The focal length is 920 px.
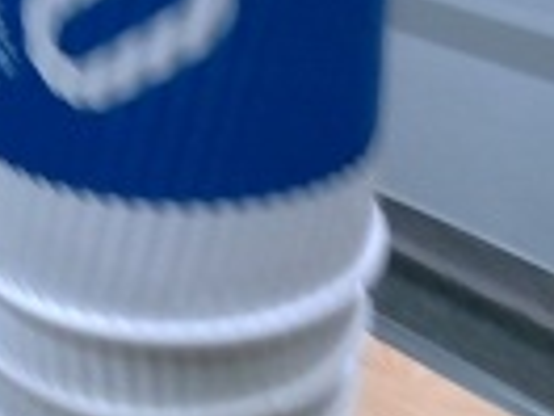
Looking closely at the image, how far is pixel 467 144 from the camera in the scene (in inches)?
67.87

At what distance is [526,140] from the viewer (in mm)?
1647

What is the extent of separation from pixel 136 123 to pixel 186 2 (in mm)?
18

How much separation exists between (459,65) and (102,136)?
63.16 inches

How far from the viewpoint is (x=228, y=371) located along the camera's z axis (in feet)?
0.468

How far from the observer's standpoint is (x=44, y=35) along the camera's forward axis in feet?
0.412

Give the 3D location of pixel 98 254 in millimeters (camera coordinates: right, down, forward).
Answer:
(-27, 7, 134)

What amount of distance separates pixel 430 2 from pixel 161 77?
1610mm

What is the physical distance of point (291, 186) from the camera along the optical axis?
13.5 centimetres

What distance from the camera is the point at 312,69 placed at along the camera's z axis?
13.0 centimetres

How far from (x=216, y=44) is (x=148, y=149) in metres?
0.017

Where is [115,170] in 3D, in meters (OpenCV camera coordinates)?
(-0.023, -0.005, 0.128)

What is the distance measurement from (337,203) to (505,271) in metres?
1.668

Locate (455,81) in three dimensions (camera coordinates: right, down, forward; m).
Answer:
(0.317, -0.228, 1.694)

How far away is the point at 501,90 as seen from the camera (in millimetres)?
1644

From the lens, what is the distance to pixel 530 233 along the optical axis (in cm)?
170.8

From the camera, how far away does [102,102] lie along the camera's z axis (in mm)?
125

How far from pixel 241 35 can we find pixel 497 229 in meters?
1.678
